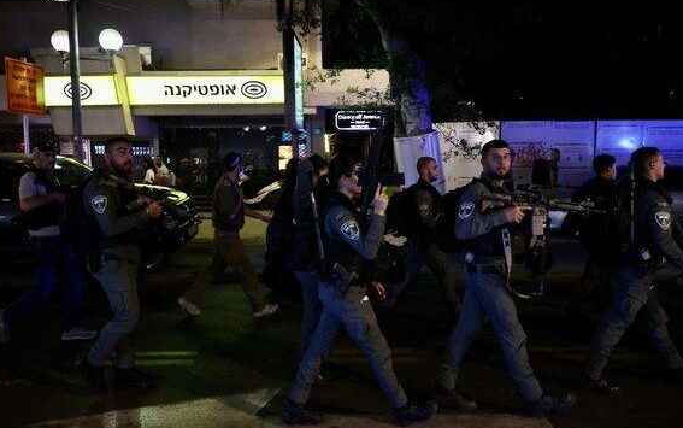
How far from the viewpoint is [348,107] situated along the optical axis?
14302 millimetres

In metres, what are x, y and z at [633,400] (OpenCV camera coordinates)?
(2.06, 1.32, 4.98)

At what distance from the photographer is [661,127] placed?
53.5ft

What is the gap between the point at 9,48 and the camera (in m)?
19.0

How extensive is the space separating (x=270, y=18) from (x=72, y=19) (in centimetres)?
635

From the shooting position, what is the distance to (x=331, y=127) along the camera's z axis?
19267 millimetres

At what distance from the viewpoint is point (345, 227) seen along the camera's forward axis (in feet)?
13.7

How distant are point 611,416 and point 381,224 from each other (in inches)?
82.5

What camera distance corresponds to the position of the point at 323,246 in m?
4.35

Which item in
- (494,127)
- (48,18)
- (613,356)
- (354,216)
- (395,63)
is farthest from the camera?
(48,18)

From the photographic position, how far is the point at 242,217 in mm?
7264

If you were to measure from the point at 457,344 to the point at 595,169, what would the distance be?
3.32 m

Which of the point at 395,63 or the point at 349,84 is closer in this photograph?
the point at 395,63

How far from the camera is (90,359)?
5.15m

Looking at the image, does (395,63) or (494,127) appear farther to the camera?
(494,127)

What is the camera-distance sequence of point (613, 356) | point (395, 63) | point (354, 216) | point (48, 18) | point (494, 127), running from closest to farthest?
point (354, 216), point (613, 356), point (395, 63), point (494, 127), point (48, 18)

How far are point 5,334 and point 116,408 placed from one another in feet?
6.49

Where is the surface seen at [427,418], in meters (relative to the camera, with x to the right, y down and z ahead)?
(0.55, 1.33, 4.57)

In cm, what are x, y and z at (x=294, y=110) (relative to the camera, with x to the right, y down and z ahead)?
(-67, -149, 1005)

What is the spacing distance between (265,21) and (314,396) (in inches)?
588

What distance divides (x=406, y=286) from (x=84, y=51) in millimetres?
13342

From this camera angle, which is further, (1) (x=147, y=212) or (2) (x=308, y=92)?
(2) (x=308, y=92)

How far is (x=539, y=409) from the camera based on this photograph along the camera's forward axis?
4.54m
